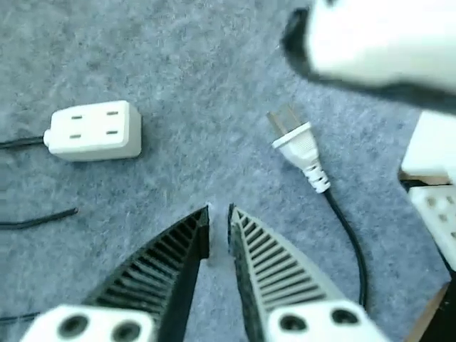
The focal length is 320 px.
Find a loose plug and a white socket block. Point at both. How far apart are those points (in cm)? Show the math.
Loose plug: at (293, 139), depth ~ 17.4 cm
White socket block: at (95, 131), depth ~ 17.9 cm
Offset in the image plane ~ 10.9 cm
Depth offset = 17.9 - 17.4 = 0.5 cm
Straight-line distance = sqrt(offset in the image plane**2 + depth offset**2) = sqrt(10.9**2 + 0.5**2) = 10.9 cm
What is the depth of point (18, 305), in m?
0.205
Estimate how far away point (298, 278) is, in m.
0.089
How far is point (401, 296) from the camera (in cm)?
18.0
